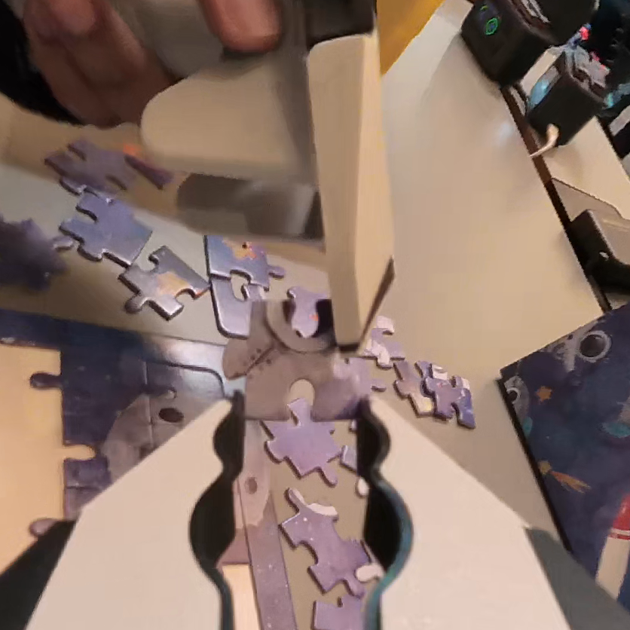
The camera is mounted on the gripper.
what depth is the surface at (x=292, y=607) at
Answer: approx. 20.1 cm
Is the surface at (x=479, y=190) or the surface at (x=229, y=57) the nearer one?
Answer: the surface at (x=229, y=57)
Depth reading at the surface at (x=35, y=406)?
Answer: approx. 20.5 cm
